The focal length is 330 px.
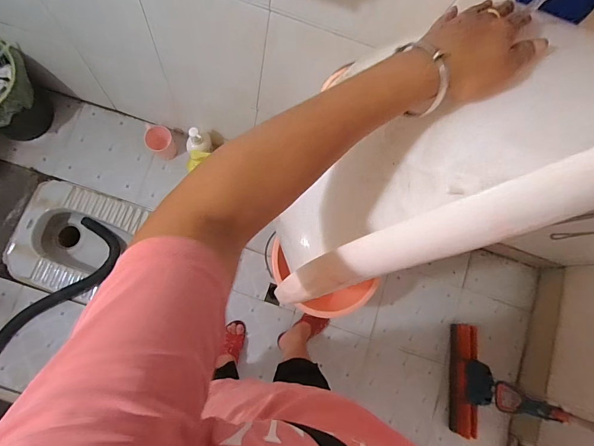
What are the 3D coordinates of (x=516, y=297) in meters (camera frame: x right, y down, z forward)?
(0.854, 0.294, 1.412)

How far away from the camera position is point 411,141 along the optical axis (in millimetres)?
311

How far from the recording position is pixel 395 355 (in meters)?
1.300

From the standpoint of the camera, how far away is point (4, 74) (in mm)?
879

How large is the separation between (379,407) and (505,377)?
0.503 metres

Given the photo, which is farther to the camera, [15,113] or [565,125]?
[15,113]

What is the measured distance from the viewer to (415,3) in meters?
0.471

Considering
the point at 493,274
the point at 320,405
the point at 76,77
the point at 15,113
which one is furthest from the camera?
the point at 493,274

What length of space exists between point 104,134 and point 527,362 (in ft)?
5.758

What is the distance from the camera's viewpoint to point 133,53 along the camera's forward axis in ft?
2.709

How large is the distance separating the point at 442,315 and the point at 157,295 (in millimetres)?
1387

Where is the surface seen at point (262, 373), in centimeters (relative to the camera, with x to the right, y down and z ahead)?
(-12.8, 54.1, 119.4)

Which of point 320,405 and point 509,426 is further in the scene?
point 509,426

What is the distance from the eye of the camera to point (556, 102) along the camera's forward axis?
0.286 metres

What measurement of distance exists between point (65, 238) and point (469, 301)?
5.084 ft

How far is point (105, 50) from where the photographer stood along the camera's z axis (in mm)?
832

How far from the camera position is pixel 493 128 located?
286 millimetres

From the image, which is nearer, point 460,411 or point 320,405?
point 320,405

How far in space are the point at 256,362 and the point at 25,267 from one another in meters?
0.841

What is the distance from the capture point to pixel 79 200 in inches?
42.20

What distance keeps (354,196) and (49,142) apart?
118.0cm

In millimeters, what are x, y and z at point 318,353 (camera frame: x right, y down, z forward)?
(73, 477, 1236)

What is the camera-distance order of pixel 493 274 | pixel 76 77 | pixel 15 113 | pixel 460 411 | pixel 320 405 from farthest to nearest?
pixel 493 274
pixel 460 411
pixel 76 77
pixel 15 113
pixel 320 405
